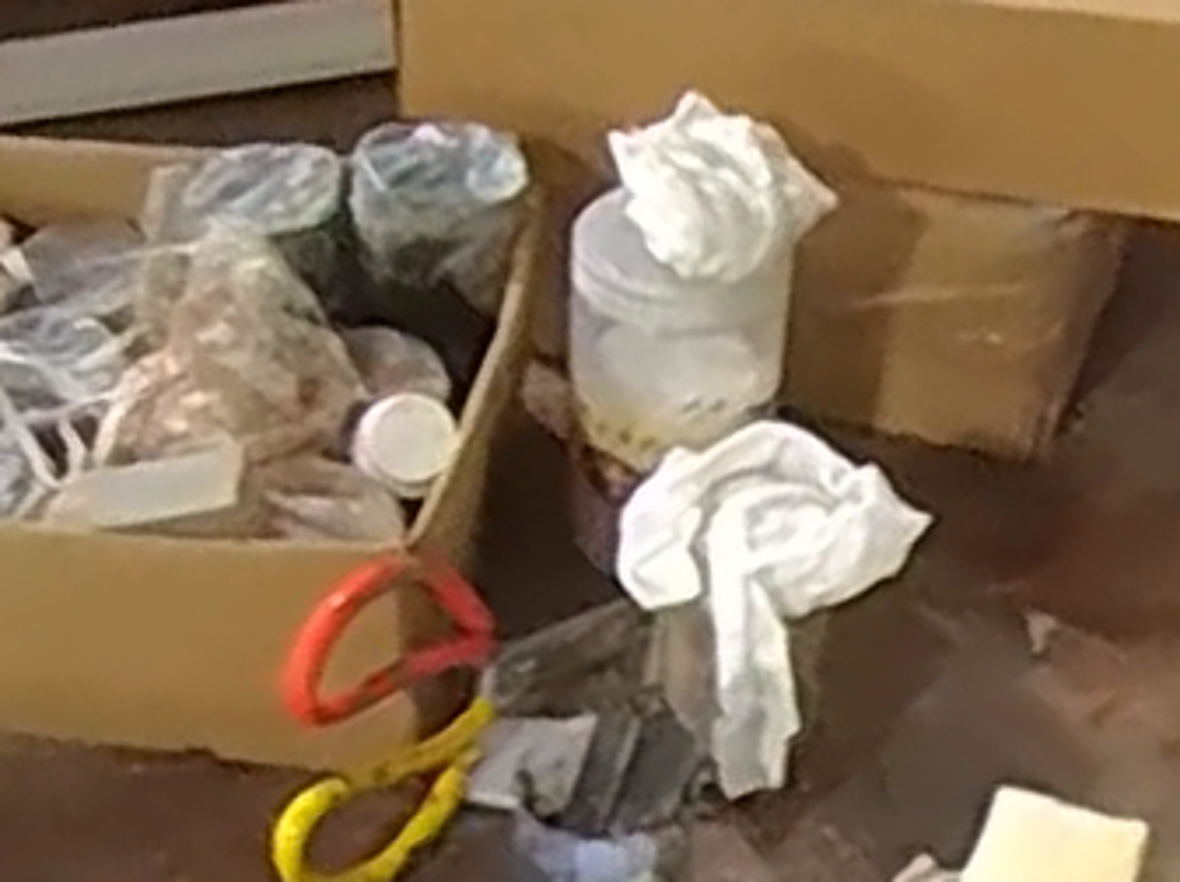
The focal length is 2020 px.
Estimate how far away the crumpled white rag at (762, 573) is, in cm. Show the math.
Edges: (887, 478), (716, 783)
Real size ≈ 12.7 cm
Apparent size = √((887 - 716)² + (783 - 478)²) = 350 px
Distance = focal length · real size / apparent size = 2020 · 12.7 / 350 = 73.3 cm
